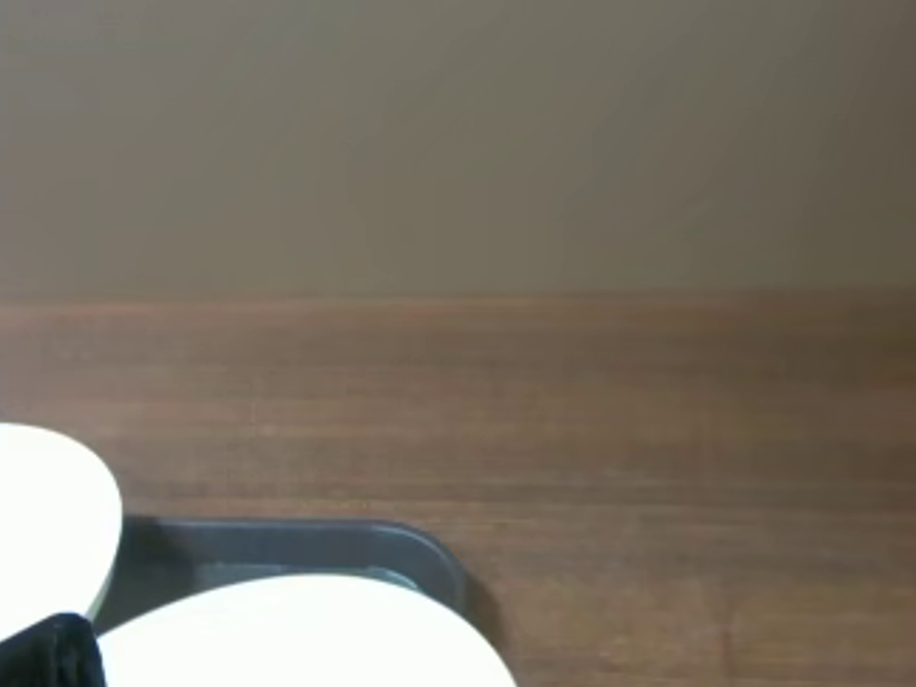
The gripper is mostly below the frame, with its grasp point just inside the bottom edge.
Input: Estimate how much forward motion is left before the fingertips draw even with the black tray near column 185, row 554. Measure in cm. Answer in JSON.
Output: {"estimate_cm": 23.7}
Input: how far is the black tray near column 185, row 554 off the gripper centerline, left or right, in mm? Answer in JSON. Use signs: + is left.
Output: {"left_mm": 153}
